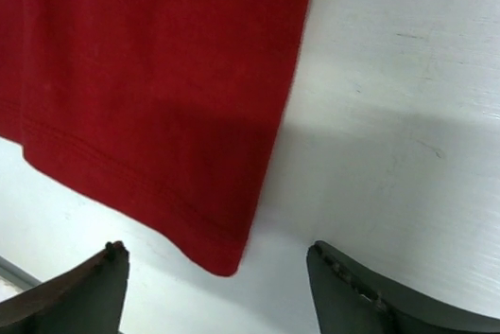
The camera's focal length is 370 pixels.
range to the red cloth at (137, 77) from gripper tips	7.9 cm
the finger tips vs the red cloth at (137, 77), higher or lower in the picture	lower
